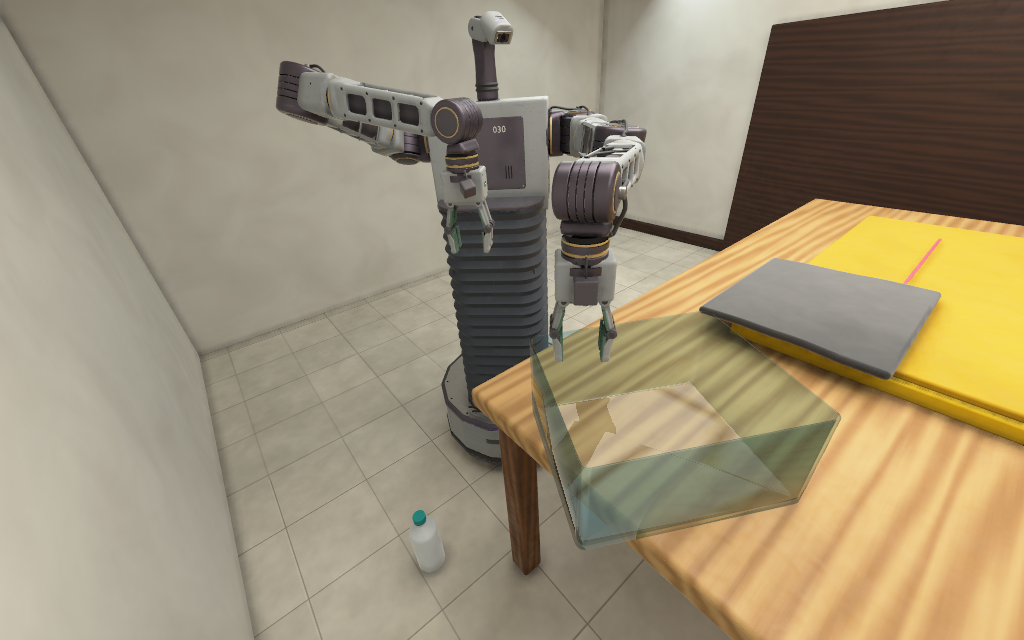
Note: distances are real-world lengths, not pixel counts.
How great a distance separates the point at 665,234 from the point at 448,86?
2.251 metres

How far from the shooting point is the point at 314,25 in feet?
7.145

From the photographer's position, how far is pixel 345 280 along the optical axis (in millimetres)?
2814

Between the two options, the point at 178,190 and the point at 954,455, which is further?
the point at 178,190

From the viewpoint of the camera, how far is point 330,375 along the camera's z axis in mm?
2168

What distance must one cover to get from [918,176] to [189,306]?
430.1 centimetres

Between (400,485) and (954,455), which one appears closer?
(954,455)

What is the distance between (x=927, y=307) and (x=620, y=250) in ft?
8.676

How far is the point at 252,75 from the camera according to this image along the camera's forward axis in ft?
6.858

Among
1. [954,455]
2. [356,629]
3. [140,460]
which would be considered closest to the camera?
[954,455]

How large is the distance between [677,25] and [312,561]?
156.78 inches

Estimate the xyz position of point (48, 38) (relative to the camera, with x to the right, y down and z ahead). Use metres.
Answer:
(-1.949, -1.183, 1.641)

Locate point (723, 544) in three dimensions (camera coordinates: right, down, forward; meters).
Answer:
(0.301, 0.319, 0.555)

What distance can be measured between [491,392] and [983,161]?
2962mm

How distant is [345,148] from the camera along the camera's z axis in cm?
250.1

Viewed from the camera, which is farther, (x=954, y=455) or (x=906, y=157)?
(x=906, y=157)

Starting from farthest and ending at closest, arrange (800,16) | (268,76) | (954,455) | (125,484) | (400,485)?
(800,16) → (268,76) → (400,485) → (125,484) → (954,455)

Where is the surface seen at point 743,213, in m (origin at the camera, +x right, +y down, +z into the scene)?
(1.809, -0.832, 3.051)

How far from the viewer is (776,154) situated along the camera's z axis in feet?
9.000

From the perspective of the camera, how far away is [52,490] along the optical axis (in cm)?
59.1

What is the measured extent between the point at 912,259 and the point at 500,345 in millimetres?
1287

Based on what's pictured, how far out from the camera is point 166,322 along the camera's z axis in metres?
1.938

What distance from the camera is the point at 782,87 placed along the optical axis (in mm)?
2582
